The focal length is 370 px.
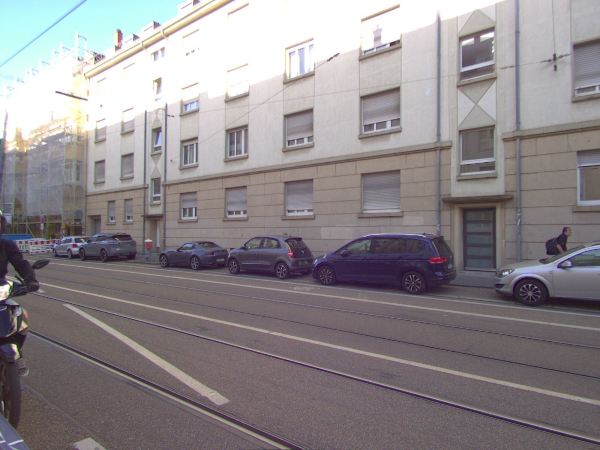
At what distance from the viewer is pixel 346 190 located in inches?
638

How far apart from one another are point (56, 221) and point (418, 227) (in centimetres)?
3358

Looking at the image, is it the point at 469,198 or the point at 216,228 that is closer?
the point at 469,198

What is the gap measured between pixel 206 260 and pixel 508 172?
11.9 m

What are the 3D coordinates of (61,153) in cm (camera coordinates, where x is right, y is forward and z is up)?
(-1927, 2928, 562)

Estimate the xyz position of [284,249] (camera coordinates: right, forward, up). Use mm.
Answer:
(-590, 13473, -866)

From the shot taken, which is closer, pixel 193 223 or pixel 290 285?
pixel 290 285

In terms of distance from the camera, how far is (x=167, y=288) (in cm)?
1014

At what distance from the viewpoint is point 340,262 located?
38.5 feet

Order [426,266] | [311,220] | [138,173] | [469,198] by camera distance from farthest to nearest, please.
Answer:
[138,173] → [311,220] → [469,198] → [426,266]

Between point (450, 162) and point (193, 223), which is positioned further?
point (193, 223)

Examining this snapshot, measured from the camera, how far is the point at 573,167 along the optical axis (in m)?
11.7

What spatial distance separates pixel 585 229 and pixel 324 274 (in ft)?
25.6

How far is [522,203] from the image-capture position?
1246 centimetres

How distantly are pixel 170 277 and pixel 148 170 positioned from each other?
46.4 ft

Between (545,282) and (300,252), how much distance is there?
24.2ft

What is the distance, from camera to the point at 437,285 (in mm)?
10215

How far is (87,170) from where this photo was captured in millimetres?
30345

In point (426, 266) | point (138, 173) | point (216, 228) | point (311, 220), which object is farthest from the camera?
point (138, 173)

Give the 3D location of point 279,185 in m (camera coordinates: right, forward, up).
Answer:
(-0.99, 18.30, 1.90)

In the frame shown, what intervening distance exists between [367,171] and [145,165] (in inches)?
656

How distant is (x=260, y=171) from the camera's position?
18967 mm

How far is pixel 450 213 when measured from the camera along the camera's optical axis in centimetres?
1375
